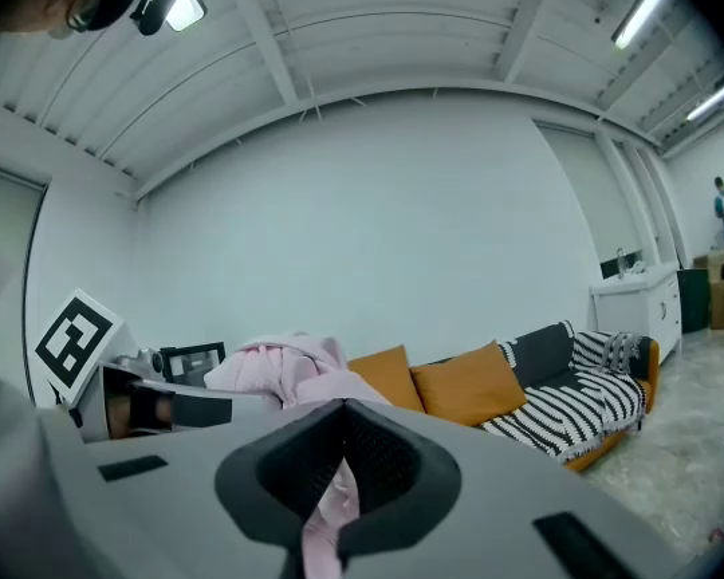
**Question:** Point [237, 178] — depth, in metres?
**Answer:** approximately 1.33 meters

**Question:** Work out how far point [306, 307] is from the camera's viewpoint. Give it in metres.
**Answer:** approximately 1.21 meters

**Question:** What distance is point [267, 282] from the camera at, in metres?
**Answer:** approximately 1.24 meters

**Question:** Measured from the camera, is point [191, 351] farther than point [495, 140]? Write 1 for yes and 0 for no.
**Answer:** 0

